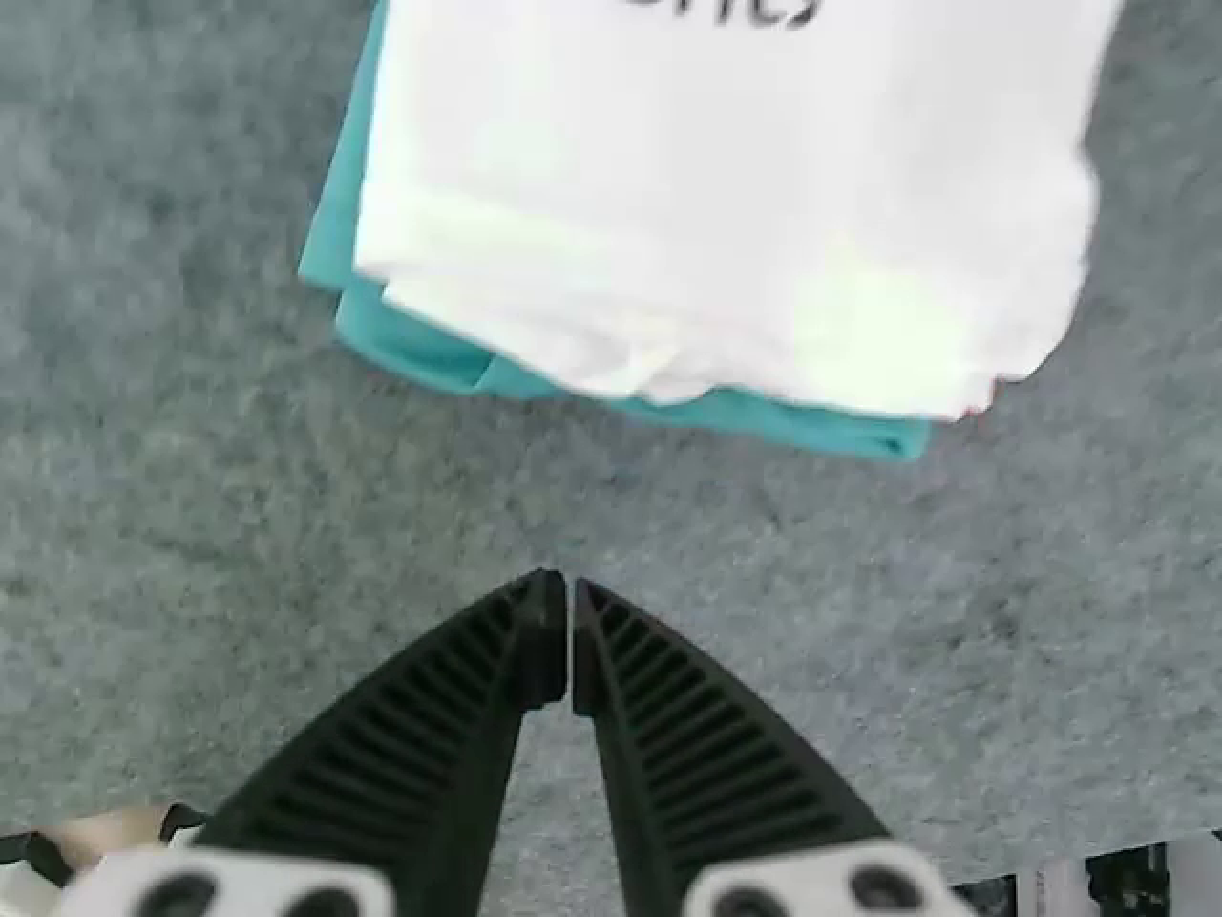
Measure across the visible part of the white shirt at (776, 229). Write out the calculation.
Physical size ≈ 15.8 cm
Opposite edges: (310, 229), (1091, 229)
Apparent size = 1091 - 310 = 781 px
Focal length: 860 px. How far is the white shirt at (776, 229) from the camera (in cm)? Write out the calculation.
Depth = focal length × physical size / apparent size = 860 × 15.8 / 781 = 17.4 cm
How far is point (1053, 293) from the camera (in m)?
0.17
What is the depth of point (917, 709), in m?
0.28
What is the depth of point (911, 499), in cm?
26.1
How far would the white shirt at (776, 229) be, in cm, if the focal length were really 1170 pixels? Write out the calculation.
Depth = focal length × physical size / apparent size = 1170 × 15.8 / 781 = 23.7 cm
